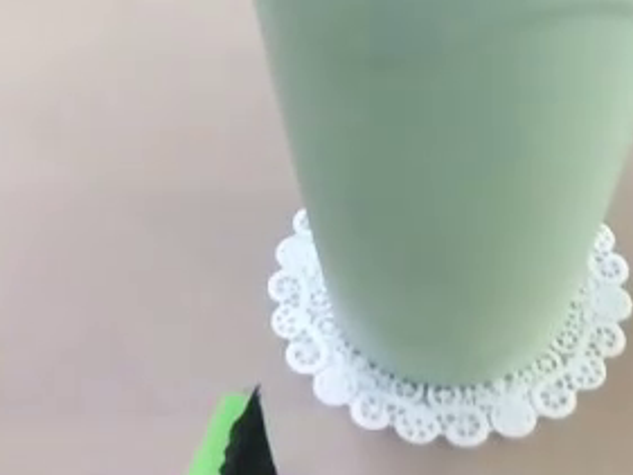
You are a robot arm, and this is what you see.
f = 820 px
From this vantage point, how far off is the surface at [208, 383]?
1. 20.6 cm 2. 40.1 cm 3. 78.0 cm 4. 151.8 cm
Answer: 1
